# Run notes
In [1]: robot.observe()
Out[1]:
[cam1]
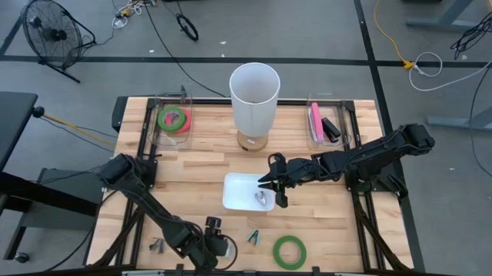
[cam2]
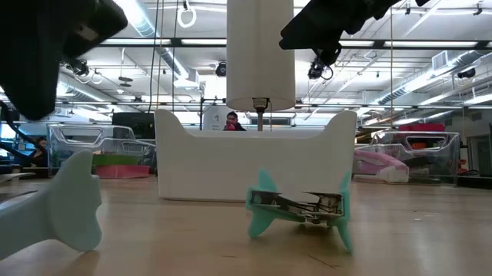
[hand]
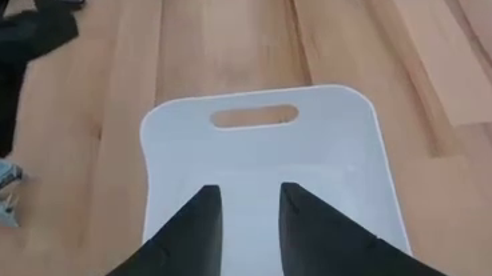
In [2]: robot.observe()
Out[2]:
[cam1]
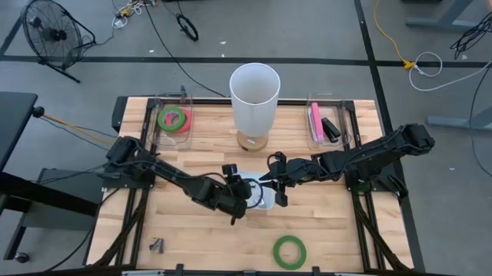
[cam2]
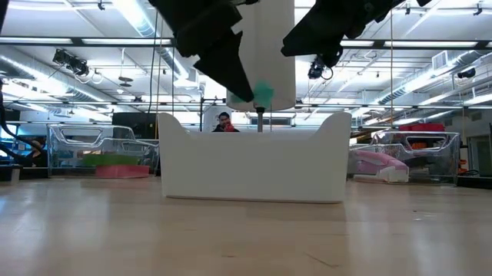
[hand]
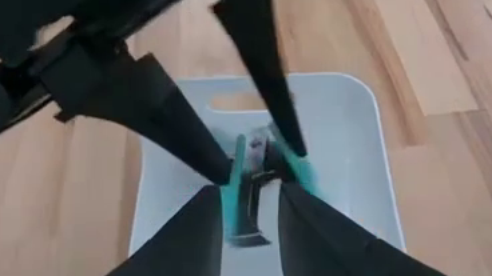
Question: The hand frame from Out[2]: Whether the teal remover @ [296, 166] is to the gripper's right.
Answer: Yep.

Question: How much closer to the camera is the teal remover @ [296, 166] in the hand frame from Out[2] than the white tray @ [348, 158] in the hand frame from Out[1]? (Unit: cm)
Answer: 11 centimetres.

